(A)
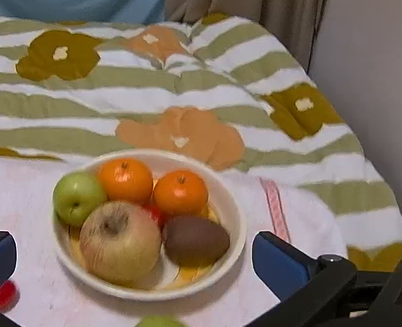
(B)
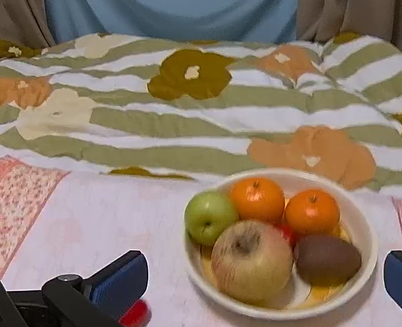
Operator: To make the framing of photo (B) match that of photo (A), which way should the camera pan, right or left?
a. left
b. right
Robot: b. right
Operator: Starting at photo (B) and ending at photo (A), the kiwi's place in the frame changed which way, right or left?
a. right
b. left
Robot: b. left
